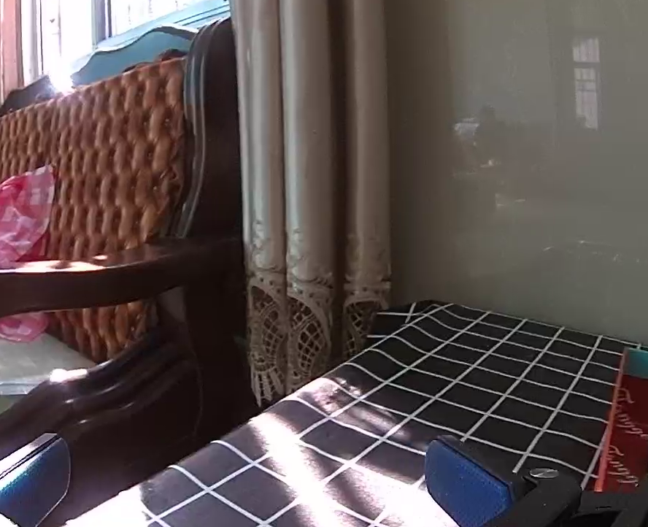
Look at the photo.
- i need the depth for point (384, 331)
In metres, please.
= 0.602
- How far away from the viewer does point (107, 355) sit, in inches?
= 31.0
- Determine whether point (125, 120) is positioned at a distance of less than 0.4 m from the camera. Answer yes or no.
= no
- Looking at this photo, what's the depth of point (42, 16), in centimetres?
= 137.5
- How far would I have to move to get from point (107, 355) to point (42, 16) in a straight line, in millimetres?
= 1191
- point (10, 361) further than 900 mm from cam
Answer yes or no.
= no
